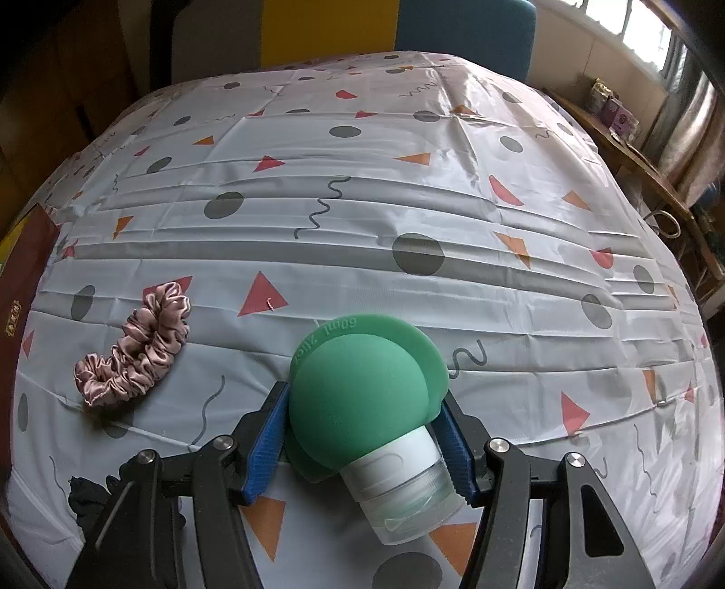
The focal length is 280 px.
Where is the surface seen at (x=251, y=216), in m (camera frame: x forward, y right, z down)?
(0.166, -0.072, -0.066)

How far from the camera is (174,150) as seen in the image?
0.222 metres

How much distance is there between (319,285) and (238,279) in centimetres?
4.6

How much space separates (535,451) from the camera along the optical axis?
0.107 m

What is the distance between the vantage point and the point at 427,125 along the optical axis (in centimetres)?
23.8

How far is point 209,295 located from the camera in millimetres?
138

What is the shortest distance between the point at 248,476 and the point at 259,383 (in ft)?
0.190

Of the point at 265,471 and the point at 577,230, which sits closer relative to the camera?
the point at 265,471

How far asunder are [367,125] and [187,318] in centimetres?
24.4

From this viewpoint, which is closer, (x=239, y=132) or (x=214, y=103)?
(x=239, y=132)

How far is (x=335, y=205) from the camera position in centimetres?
17.2

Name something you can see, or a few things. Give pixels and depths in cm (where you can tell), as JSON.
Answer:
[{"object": "bed", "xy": [363, 217], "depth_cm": 16.8}, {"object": "green squeeze bottle", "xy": [358, 407], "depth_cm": 9.0}, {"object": "shiny pink scrunchie", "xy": [134, 346], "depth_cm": 10.9}, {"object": "black scrunchie", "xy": [89, 492]}]

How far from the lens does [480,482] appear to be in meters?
0.064

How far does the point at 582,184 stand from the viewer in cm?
20.1

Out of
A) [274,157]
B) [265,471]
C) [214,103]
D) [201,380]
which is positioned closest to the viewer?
[265,471]

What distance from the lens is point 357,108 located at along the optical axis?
0.260 metres

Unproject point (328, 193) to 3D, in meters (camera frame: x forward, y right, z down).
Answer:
(0.178, -0.022, -0.085)

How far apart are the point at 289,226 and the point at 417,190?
9.6cm
